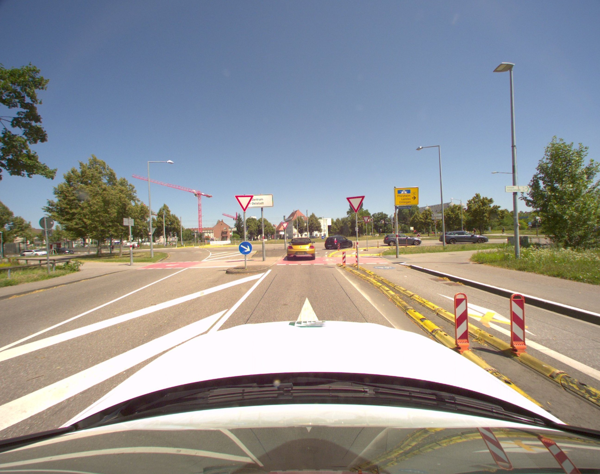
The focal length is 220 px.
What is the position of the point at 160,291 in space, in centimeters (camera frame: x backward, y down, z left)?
(-691, 170, 441)

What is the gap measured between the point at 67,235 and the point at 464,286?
3176 inches

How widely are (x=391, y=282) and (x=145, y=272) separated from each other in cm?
1266

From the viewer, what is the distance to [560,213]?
11605 millimetres

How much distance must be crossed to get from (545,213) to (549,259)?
6156 mm

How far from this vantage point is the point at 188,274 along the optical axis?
33.5 ft

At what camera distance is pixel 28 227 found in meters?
46.4

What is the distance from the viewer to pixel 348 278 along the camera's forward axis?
7.99 metres

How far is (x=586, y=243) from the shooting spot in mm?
11687

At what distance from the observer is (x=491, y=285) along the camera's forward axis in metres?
6.05

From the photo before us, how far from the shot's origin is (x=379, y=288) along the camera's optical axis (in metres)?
6.32

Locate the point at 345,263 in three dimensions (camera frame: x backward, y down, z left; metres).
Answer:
(-11.97, 1.49, -2.21)

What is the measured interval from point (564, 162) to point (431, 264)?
383 inches

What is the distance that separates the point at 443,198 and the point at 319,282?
62.9 ft

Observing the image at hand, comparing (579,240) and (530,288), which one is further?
(579,240)

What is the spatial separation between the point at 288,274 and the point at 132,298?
495cm

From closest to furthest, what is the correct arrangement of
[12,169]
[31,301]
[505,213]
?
[31,301] < [12,169] < [505,213]

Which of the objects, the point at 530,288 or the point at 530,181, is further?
the point at 530,181

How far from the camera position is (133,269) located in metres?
14.2

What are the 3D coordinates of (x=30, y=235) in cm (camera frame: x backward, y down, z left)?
(-5629, -16, 6863)

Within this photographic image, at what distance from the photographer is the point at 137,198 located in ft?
84.1

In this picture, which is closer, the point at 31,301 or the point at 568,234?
the point at 31,301

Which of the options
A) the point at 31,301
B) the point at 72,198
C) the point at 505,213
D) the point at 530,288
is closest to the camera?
the point at 530,288
